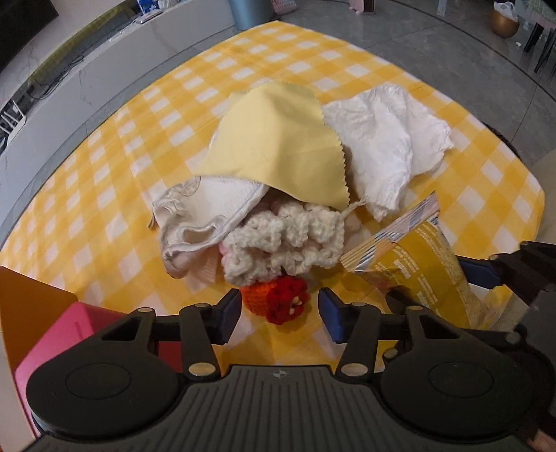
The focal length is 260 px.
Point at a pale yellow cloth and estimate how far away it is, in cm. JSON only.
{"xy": [273, 138], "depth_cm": 16.2}
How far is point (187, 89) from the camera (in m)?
0.342
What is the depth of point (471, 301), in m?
0.144
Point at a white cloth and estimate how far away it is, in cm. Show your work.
Location: (195, 212)
Endpoints: (166, 270), (222, 176)
Size in the image = sqrt((222 - 166)**2 + (270 - 176)**2) = 109 px
True size ~ 8.5 cm
Depth = focal length * true size / size in the image = 260 * 8.5 / 109 = 20.3 cm
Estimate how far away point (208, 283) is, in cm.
22.0
